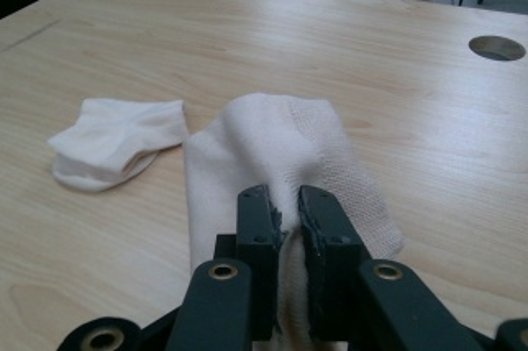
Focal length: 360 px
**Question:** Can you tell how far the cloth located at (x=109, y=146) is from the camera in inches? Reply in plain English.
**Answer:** The cloth located at (x=109, y=146) lies at roughly 9.8 inches from the camera.

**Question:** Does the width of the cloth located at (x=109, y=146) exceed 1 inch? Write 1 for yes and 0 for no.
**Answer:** 1

